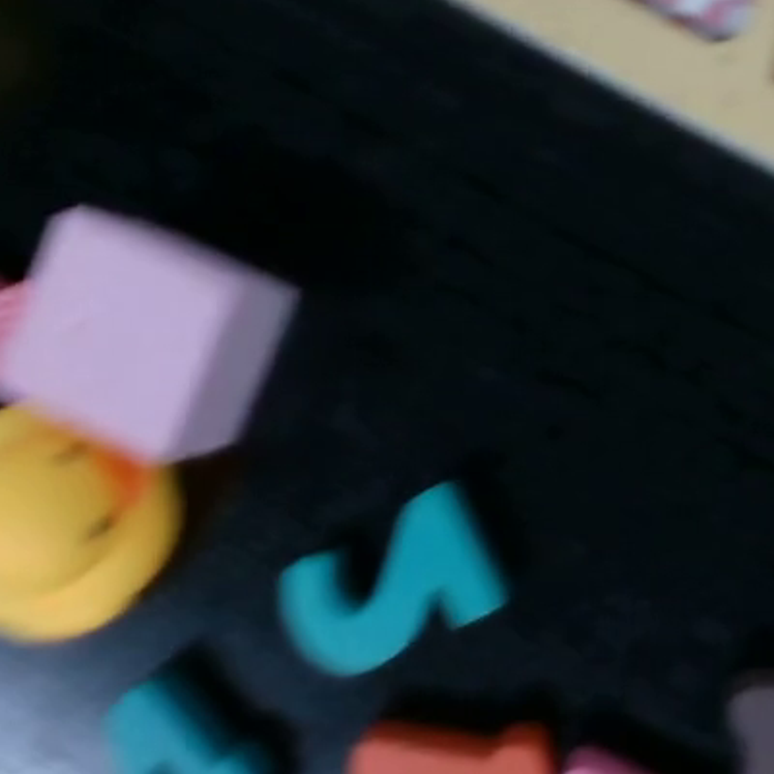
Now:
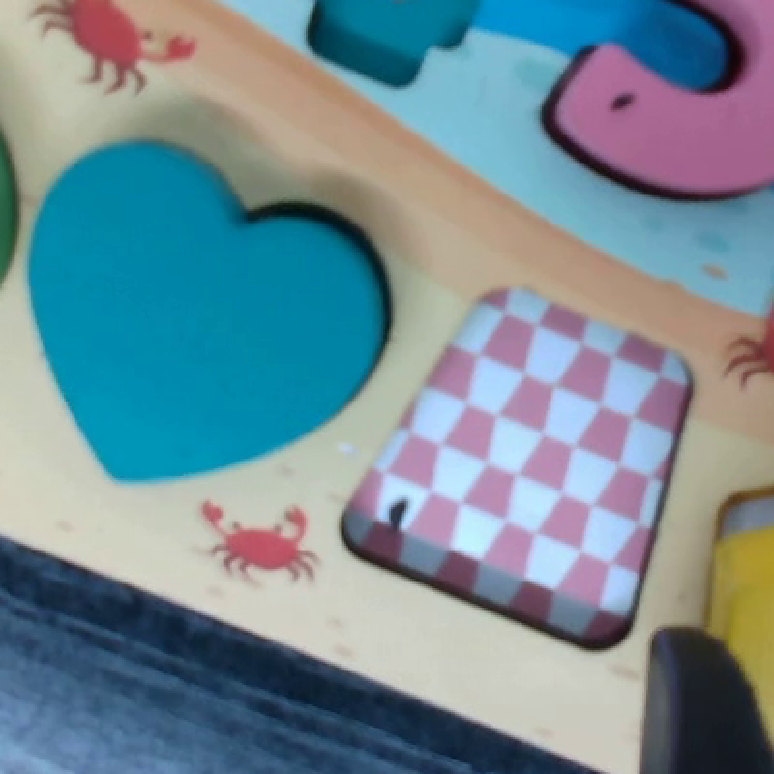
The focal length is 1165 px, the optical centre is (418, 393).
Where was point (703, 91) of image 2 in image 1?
out of view
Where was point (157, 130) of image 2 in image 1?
out of view
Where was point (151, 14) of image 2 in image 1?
out of view
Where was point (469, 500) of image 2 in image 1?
out of view
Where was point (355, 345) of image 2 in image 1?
out of view
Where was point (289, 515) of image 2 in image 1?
out of view
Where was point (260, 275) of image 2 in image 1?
out of view
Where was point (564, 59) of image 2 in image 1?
out of view
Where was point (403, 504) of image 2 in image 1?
out of view
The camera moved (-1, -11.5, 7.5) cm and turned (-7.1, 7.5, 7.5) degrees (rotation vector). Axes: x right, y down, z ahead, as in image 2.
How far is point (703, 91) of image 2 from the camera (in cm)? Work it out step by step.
Match in image 1: out of view, so can't triangulate
Estimated depth ≈ 9.3 cm
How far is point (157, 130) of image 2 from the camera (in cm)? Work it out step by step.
Match in image 1: out of view, so can't triangulate
Estimated depth ≈ 9.7 cm
